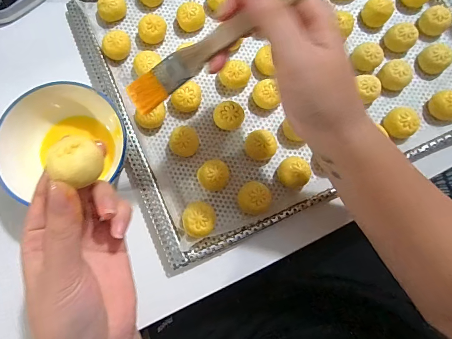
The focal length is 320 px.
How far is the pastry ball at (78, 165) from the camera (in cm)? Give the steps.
Edges: (45, 162), (104, 162)
Actual size ~ 3.3 cm
Size in pixels = 104 - 45 = 59 px
Distance from the camera = focal length * actual size / size in pixels = 320 * 3.3 / 59 = 17.9 cm
